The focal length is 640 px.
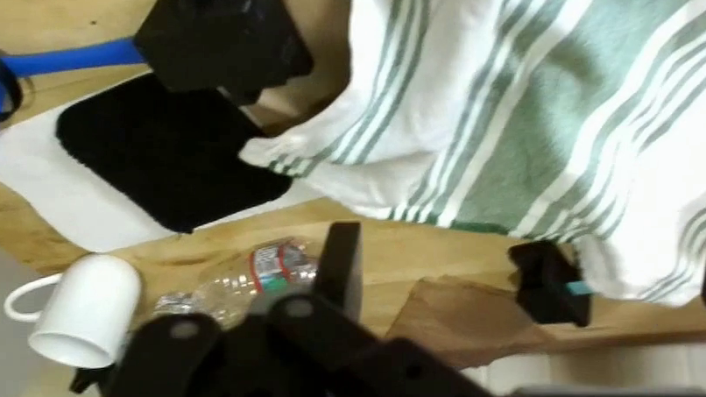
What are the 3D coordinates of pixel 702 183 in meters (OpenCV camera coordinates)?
(0.265, -0.011, 0.466)

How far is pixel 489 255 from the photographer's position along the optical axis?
24.44 inches

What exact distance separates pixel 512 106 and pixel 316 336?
1.161 feet

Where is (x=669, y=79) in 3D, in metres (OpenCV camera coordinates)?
(0.209, -0.079, 0.406)

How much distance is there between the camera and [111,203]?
2.065 feet

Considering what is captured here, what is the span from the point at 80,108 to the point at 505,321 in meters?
0.477

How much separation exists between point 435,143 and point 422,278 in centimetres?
26.2

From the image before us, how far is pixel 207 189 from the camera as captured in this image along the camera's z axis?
1.873ft

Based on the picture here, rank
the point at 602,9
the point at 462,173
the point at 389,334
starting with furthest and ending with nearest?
the point at 389,334 > the point at 462,173 > the point at 602,9

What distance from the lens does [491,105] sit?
1.424 feet

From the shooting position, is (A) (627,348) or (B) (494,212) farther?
(A) (627,348)

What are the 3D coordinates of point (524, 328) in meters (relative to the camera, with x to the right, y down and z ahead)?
(0.196, 0.148, 0.724)

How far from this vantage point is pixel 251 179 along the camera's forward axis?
55.4 cm

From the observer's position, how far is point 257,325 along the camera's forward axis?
0.391 feet

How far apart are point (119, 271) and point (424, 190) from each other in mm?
388

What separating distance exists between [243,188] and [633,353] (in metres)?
0.536

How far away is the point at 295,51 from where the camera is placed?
42.1cm

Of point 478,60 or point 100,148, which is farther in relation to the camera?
point 100,148

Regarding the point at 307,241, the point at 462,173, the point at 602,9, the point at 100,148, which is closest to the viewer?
the point at 602,9

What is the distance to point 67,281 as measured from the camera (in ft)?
2.285

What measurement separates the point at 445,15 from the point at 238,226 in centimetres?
33.4

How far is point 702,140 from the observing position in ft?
1.391

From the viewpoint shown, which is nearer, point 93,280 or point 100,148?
point 100,148
